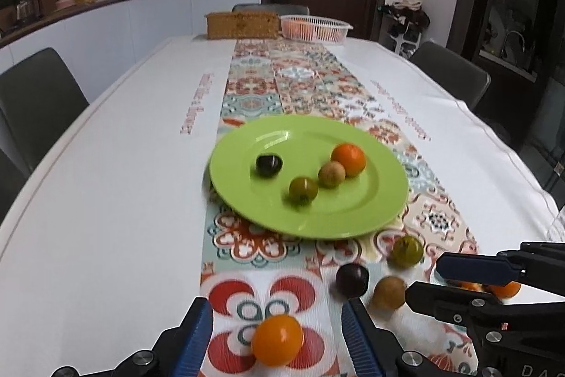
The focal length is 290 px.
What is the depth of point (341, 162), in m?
0.294
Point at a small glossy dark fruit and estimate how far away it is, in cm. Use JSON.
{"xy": [350, 279], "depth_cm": 20.9}
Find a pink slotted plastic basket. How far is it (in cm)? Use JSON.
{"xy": [304, 28], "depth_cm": 79.7}
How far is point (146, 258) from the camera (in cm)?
23.4
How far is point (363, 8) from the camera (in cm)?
175.9
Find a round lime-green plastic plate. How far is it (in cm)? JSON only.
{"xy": [366, 202], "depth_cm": 28.0}
